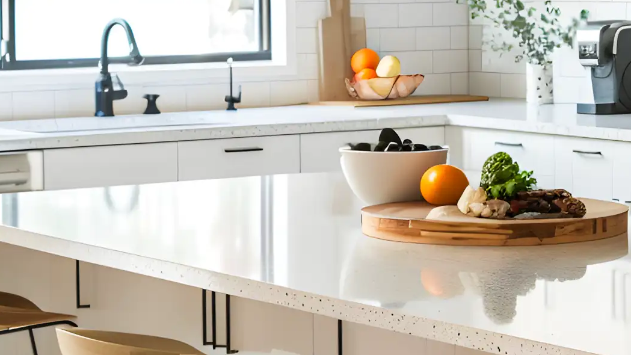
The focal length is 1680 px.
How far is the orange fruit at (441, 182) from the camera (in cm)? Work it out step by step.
Opposite edges: (419, 184), (469, 184)
Real size: about 11.1 cm
Size in pixels = 469 - 419 = 50 px
Depth = focal length * real size / size in pixels = 1680 * 11.1 / 50 = 373.0 cm
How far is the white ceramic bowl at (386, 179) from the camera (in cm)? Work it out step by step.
Opposite edges: (339, 158), (446, 160)
Real size: about 24.7 cm
Size in pixels = sqrt((446 - 339)^2 + (160 - 158)^2) = 107 px
Depth = focal length * real size / size in pixels = 1680 * 24.7 / 107 = 387.8 cm
